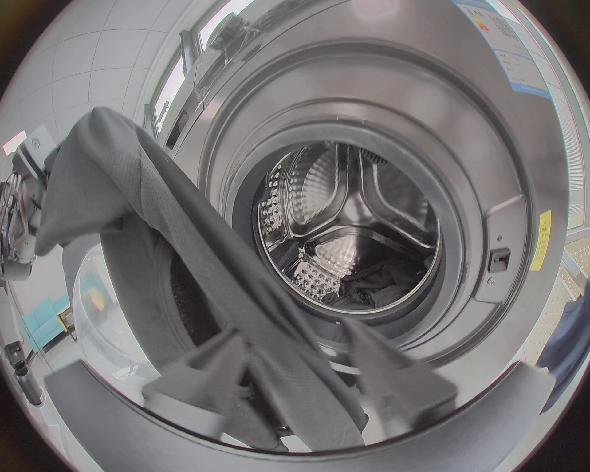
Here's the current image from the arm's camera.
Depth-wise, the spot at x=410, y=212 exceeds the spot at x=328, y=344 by 4 inches.
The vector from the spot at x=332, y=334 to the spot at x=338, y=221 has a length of 12 inches.
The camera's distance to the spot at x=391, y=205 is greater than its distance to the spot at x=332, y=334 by 4 inches.
